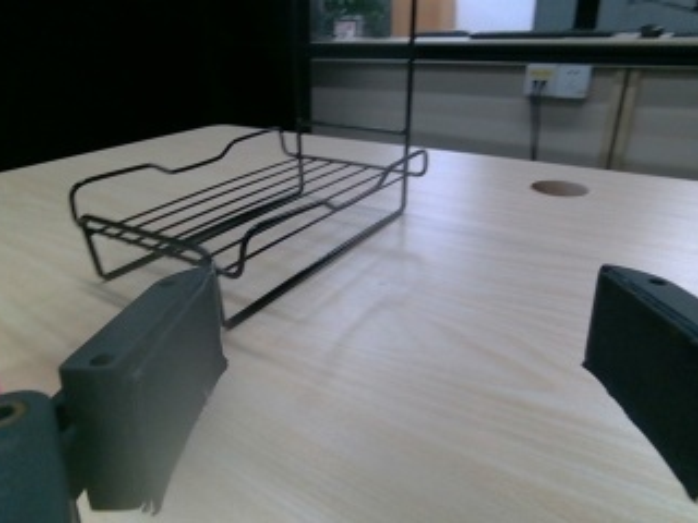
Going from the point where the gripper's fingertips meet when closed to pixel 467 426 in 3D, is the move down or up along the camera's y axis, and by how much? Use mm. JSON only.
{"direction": "down", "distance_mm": 56}

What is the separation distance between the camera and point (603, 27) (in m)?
1.478

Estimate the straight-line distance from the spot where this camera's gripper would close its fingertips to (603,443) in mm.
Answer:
114

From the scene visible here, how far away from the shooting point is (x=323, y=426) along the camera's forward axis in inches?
7.14

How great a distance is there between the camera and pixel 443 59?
135.4 centimetres

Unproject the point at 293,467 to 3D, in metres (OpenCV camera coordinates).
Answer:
(-0.019, 0.071, 0.165)

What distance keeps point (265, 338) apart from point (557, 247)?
203mm

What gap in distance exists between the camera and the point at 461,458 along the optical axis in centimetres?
16.6

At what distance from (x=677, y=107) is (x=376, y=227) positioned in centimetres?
119.3

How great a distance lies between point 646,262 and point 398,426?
8.18 inches

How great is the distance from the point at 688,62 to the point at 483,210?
3.503ft

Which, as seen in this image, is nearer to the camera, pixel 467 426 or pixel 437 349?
pixel 467 426

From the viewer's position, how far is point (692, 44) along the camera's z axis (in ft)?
3.483

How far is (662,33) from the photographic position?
1.178m

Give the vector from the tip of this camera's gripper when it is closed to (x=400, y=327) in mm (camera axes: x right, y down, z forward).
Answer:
(13, 27, 124)

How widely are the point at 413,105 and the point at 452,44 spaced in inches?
9.30

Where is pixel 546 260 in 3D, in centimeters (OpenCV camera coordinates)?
(12.5, -0.1, 29.5)

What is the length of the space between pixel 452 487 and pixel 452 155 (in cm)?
43.4

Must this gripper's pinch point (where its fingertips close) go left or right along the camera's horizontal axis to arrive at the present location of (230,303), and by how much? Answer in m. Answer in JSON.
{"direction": "left", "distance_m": 0.077}

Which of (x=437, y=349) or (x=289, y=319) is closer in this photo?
(x=437, y=349)

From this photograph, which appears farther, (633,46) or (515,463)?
(633,46)

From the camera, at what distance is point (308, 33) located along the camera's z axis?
4.497ft

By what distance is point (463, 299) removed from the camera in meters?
0.257

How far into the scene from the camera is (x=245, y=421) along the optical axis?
18.4 cm

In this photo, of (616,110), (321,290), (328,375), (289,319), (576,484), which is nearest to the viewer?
(576,484)

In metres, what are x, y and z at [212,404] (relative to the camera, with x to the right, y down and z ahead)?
(-0.055, 0.058, 0.194)

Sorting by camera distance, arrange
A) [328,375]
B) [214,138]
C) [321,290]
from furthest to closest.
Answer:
[214,138] → [321,290] → [328,375]
